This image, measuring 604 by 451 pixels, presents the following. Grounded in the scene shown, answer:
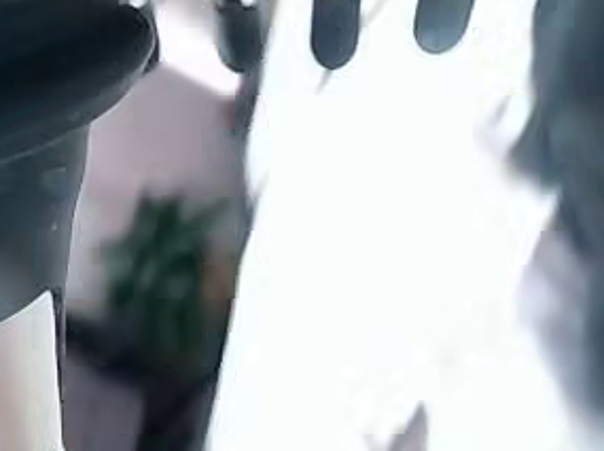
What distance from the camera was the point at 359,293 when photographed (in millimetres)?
542

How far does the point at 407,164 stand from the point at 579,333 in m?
0.24

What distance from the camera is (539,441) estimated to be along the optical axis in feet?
1.13

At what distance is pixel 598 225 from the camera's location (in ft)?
1.08

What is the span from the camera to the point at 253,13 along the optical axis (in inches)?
5.98

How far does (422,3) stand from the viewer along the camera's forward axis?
0.538ft

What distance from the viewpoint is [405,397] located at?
442 mm

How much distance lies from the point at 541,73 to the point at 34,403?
0.43 meters

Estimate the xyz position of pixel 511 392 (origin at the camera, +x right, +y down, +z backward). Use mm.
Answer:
(111, 89, -369)

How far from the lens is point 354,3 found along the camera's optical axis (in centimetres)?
15.8

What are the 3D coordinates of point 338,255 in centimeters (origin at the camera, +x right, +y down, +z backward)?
(3.2, 2.6, -59.6)

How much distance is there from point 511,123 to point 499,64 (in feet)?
0.21

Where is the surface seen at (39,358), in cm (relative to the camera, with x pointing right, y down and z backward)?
(-3.2, 1.6, -7.9)

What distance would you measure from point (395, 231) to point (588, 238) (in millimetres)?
205

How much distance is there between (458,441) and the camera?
1.273 ft

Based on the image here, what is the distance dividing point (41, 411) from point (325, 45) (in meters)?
0.11

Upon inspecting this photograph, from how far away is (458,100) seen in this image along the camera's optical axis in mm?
526
